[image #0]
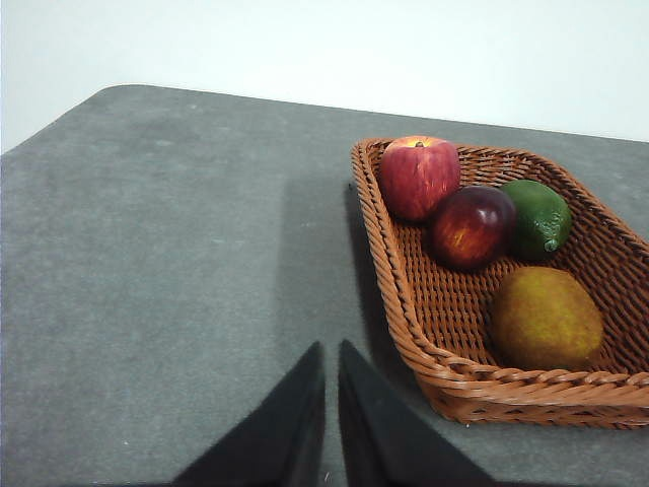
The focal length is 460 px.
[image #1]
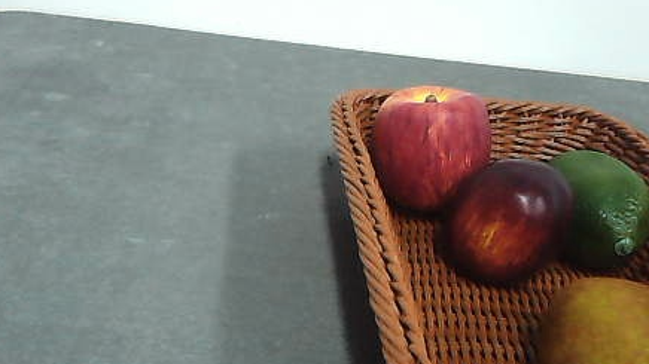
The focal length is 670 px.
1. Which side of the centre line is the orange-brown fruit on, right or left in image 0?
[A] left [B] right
B
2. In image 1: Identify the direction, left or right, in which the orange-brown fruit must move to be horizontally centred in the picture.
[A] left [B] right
A
